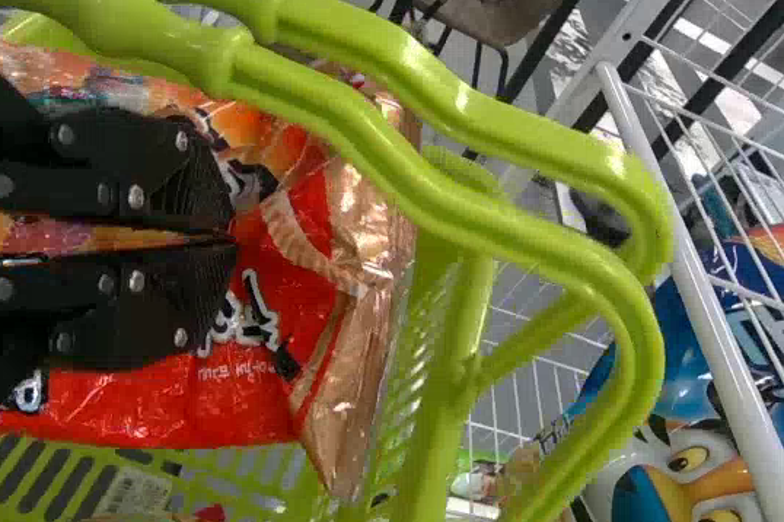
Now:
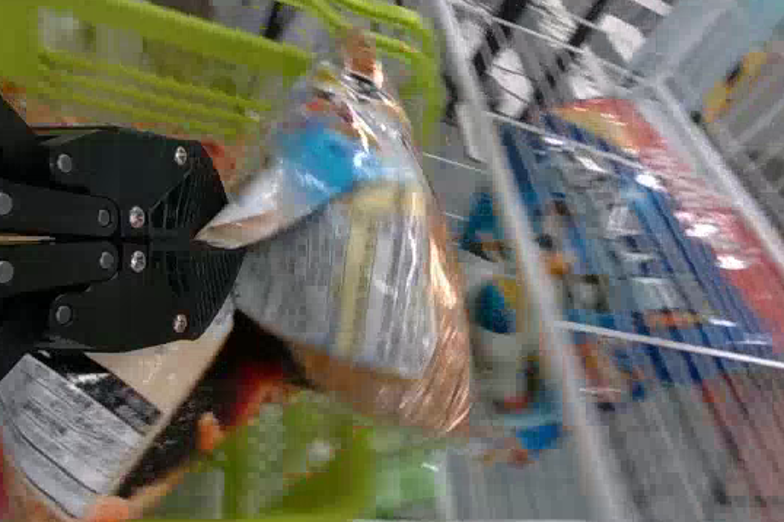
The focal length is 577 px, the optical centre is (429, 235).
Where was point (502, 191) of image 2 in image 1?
[769, 461]
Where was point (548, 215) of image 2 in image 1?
hidden
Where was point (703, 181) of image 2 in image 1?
out of view
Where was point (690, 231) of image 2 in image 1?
out of view
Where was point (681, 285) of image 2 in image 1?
out of view
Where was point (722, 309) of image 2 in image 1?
out of view
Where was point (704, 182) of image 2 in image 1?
out of view
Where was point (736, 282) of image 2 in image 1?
out of view
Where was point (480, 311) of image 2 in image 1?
[621, 514]
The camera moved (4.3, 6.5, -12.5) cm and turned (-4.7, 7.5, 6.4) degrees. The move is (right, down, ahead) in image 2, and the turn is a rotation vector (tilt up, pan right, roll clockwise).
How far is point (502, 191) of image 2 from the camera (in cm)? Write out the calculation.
Same point in image 1: (769, 461)
Lens distortion: small
Corrected for the turn = (769, 461) rotated by (4.7, -7.5, -6.4) degrees = (685, 364)
Disparity in x = 685 - 502 = 183 px
Pixels from centre = 685 - 429 = 256 px
Depth = (focal length * move right - pixels from centre * move ahead) / disparity = (577 * 4.3 - 256 * (-12.5)) / 183 = (2481.1 - (-3200)) / 183 = 5681.1 / 183 = 31.0 cm
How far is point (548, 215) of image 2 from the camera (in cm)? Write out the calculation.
Same point in image 1: hidden, so can't triangulate
Estimated depth ≈ 48.8 cm
